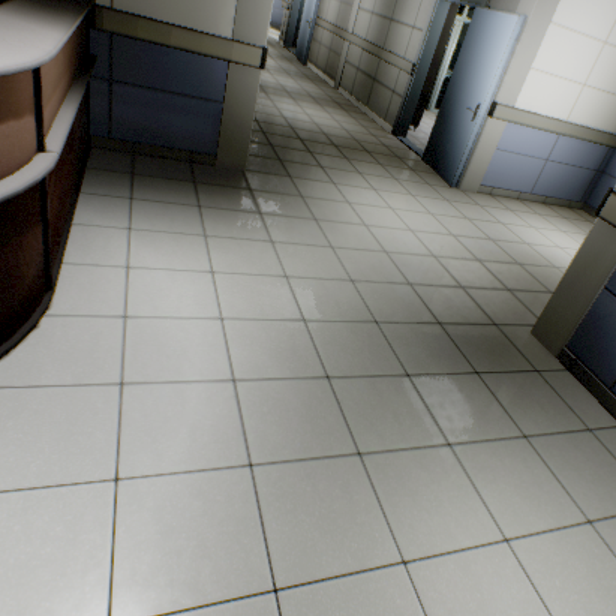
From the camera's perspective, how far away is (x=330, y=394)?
2.48 m

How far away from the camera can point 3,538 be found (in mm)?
1626

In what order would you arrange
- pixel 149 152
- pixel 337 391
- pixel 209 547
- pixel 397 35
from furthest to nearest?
pixel 397 35
pixel 149 152
pixel 337 391
pixel 209 547

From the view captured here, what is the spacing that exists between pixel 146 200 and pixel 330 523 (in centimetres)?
289

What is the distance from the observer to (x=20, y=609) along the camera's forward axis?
4.85ft

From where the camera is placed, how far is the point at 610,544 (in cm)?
207

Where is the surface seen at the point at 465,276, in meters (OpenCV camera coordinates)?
(1.37, -0.27, 4.04)

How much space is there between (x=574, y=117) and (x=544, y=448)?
536 centimetres

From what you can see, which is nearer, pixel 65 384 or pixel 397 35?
pixel 65 384

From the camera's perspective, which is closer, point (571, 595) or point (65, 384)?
point (571, 595)

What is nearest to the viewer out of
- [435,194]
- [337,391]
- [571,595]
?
[571,595]

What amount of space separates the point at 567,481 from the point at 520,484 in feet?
0.95

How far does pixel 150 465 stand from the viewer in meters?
1.94

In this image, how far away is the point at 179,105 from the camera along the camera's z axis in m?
4.39

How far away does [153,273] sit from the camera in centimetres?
302

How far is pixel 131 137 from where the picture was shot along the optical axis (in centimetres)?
446

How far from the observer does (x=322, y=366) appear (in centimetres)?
265

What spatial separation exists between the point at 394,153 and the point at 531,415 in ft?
17.1

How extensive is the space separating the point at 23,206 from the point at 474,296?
305 cm

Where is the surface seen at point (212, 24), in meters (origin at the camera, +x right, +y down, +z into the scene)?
(-0.79, -2.39, 4.07)

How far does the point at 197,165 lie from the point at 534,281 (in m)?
3.38

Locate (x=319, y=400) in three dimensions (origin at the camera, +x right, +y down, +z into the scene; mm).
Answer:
(71, 465, 2425)

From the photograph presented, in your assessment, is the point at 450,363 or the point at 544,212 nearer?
the point at 450,363
